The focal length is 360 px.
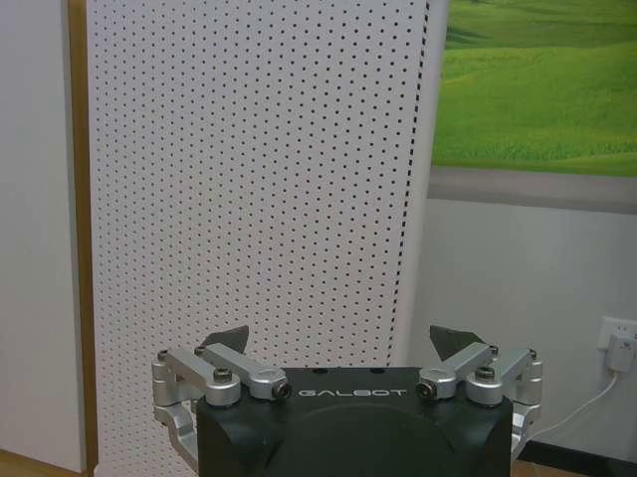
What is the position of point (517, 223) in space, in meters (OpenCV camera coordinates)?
(0.467, -0.028, 0.807)

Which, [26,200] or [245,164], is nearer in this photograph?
[245,164]

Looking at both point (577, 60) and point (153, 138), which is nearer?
point (153, 138)

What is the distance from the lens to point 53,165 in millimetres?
588

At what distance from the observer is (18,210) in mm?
606

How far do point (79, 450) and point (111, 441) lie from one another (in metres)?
0.106

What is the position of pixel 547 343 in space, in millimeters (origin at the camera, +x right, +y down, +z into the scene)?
(548, 247, 821)

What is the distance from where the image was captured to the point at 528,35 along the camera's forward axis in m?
0.751

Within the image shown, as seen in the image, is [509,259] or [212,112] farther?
[509,259]

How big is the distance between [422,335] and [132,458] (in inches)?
26.15

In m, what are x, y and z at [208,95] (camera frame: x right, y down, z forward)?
(-0.134, -0.187, 0.484)

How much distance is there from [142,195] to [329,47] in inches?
13.27

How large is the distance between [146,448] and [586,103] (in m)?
1.077

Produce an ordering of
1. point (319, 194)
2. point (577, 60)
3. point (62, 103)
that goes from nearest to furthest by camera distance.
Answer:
point (319, 194), point (62, 103), point (577, 60)

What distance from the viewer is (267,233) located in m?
0.497

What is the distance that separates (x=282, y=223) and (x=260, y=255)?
58 millimetres

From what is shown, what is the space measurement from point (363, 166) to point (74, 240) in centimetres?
48.8

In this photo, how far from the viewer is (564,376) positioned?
2.690 ft

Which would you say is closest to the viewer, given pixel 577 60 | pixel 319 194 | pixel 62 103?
pixel 319 194

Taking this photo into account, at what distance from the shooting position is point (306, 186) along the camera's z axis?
1.541 ft

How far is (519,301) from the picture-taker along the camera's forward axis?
2.714ft

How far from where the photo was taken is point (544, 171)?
77.7cm

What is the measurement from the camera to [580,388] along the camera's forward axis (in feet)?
2.669
